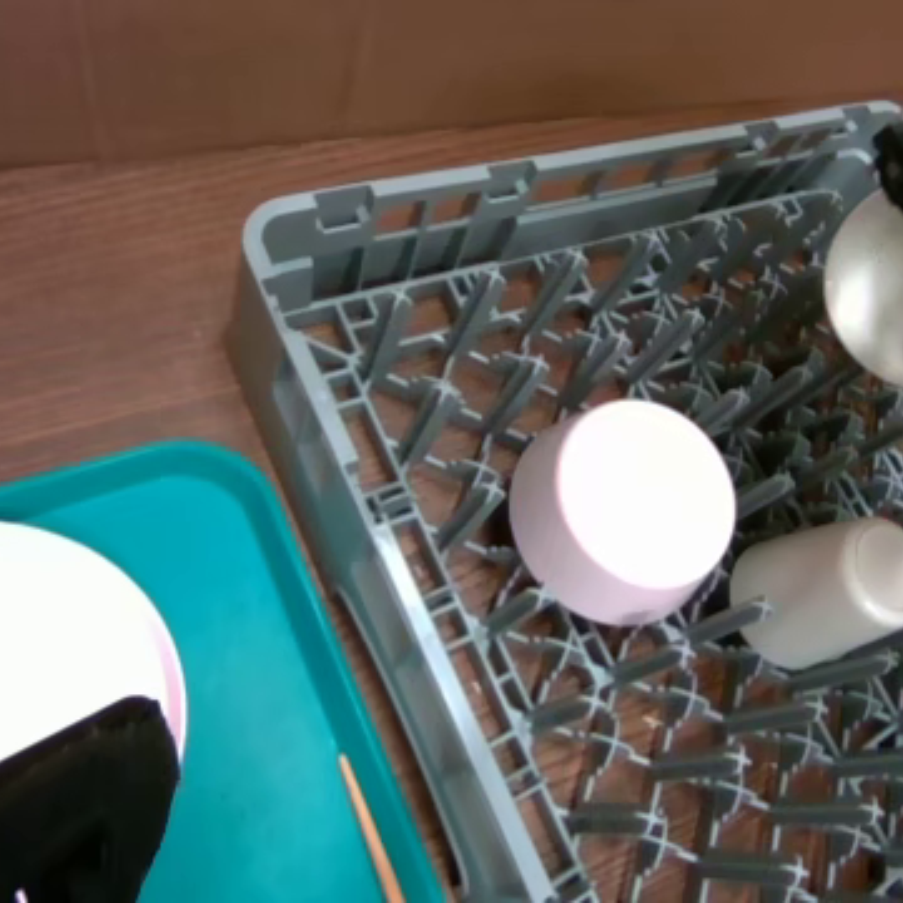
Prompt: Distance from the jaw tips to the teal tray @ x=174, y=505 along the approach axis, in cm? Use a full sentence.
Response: In the pointing direction, the distance still to close between the jaws and the teal tray @ x=174, y=505 is 28.4 centimetres.

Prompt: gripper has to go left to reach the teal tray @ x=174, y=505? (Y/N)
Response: Y.

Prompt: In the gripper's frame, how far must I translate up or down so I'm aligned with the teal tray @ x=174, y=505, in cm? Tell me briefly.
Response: Move the gripper 13.2 centimetres down.

